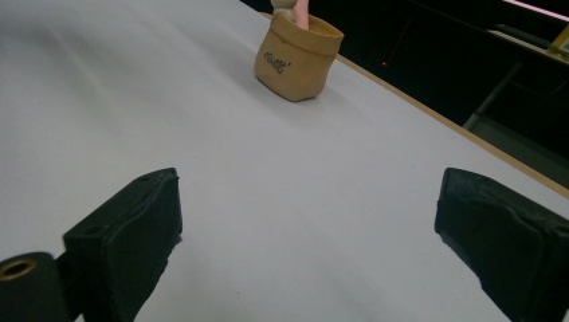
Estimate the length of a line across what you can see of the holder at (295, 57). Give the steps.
Real size ~ 7.7 cm
Opposite edges: (263, 41), (328, 70)
Size in pixels = sqrt((328 - 263)**2 + (70 - 41)**2) = 71 px
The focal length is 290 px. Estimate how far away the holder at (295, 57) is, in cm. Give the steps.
Distance from the camera = focal length * real size / size in pixels = 290 * 7.7 / 71 = 31.5 cm
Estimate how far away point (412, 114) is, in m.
0.404
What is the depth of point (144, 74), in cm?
28.1
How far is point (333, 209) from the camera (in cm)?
21.0
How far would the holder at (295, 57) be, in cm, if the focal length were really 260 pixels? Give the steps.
Distance from the camera = focal length * real size / size in pixels = 260 * 7.7 / 71 = 28.2 cm
